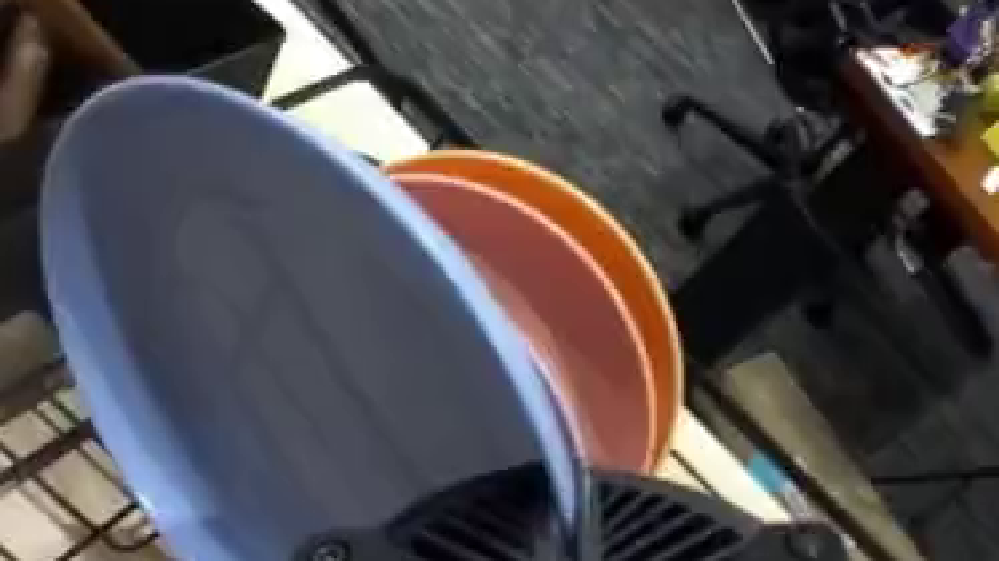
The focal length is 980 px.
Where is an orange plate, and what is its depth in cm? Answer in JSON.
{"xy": [559, 297], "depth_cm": 36.4}
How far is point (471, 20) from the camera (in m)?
2.291
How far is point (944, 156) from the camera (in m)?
1.350
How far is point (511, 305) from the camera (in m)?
0.376
